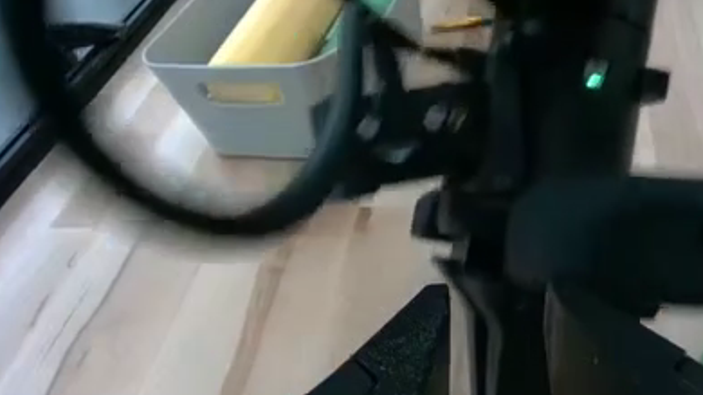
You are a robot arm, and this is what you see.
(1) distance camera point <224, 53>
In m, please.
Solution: Depth: 0.372 m.
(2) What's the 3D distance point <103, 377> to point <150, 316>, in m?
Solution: ~0.039 m
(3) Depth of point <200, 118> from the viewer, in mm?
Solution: Maybe 404 mm.
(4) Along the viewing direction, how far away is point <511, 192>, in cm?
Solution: I'd say 17.2 cm.
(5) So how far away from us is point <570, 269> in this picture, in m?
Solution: Close to 0.111 m.
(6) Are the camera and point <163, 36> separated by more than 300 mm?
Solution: Yes.
